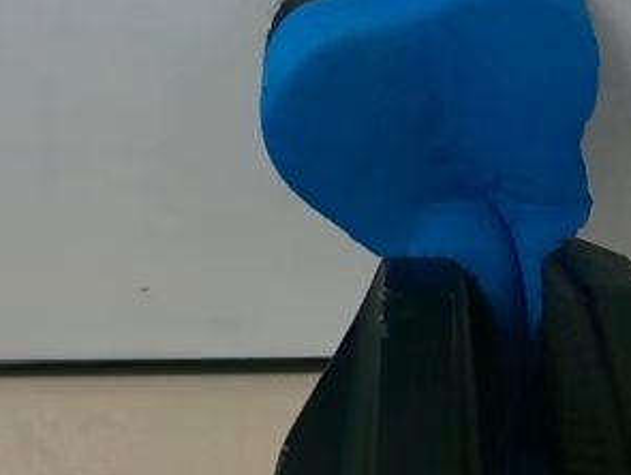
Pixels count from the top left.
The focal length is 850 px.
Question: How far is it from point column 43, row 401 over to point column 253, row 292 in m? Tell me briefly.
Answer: Around 0.05 metres, point to point.

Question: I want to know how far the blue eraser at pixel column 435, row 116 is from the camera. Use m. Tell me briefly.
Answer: Approximately 0.08 metres.

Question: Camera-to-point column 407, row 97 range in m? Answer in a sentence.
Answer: It's about 0.08 metres away.

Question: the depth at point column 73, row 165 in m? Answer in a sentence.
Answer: The camera is 0.11 metres from point column 73, row 165.

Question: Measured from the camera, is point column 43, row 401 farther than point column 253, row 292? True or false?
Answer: true

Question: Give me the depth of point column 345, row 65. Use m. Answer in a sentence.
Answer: It's 0.08 metres away.

